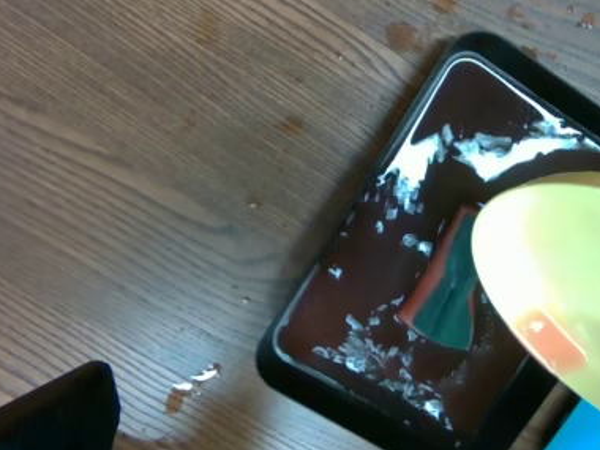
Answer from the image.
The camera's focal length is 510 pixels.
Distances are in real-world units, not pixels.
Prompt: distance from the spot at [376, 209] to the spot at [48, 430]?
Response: 29 cm

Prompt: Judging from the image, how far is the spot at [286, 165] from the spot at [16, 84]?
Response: 19 cm

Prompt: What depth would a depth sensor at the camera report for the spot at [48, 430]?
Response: 8 cm

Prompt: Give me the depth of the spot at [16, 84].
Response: 37 cm

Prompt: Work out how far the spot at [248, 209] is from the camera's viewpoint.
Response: 37 cm

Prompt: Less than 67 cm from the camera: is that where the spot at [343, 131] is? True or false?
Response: true

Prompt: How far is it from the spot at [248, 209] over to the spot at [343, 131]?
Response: 9 cm

